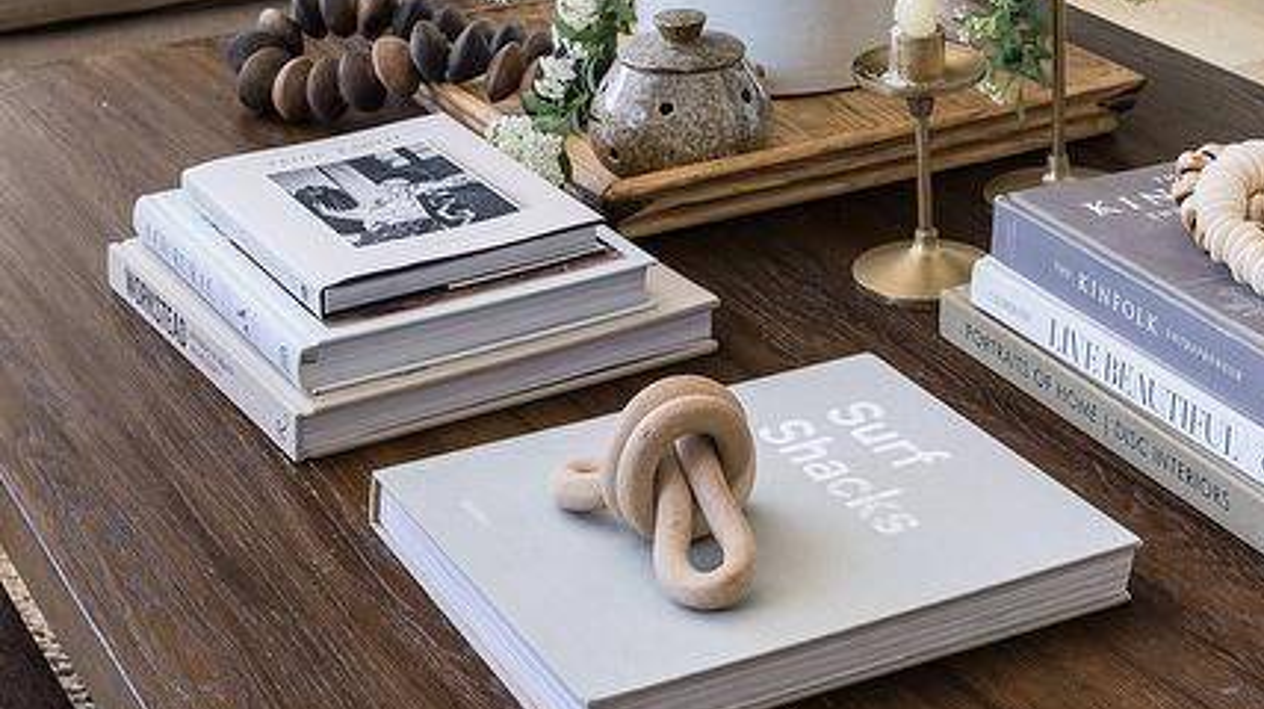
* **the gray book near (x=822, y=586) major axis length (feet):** 1
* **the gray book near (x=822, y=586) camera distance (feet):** 6
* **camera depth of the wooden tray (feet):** 8
